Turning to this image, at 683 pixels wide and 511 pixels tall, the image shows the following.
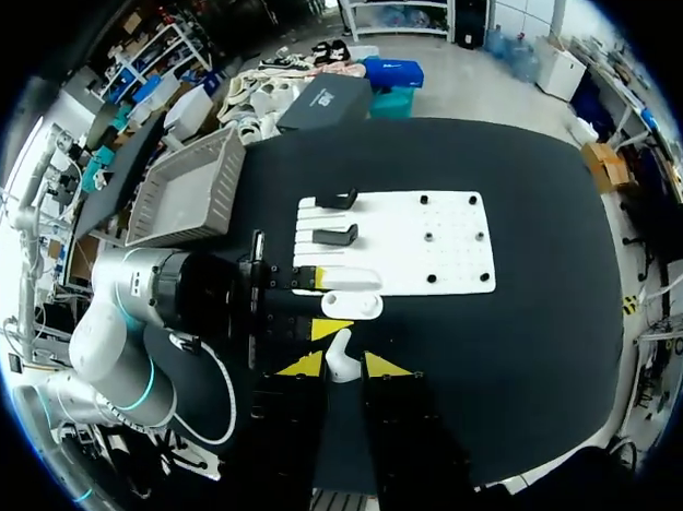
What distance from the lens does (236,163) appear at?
0.430 metres

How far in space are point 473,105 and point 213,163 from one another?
1824 millimetres

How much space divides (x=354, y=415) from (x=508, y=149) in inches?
21.55

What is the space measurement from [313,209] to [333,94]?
21.33 inches

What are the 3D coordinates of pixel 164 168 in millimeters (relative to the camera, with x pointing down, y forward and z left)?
(-252, 473, 496)

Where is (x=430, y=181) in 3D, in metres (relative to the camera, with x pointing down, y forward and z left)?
(-0.123, 0.346, -0.144)

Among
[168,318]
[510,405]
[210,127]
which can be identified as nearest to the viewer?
[168,318]

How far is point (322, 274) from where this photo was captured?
0.637 ft

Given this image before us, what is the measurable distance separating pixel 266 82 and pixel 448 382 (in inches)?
45.77

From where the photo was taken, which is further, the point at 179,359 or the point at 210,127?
the point at 210,127

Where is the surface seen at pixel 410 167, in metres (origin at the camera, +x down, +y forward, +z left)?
(-0.151, 0.361, -0.116)

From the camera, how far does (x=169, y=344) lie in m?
0.374

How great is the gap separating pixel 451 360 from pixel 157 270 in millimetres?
352

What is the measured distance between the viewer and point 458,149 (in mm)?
353

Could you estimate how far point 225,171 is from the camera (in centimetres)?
39.2

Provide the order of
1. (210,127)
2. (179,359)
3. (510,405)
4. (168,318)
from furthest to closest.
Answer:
(210,127)
(179,359)
(510,405)
(168,318)

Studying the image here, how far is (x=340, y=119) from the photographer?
2.012 feet

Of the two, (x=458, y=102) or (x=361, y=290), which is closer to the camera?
(x=361, y=290)

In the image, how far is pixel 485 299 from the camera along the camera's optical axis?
0.913ft

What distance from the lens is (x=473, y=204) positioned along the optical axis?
31.1 centimetres

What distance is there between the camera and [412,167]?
36.0 centimetres

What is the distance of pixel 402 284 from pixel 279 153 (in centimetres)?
35.7

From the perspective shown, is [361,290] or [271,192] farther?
[271,192]
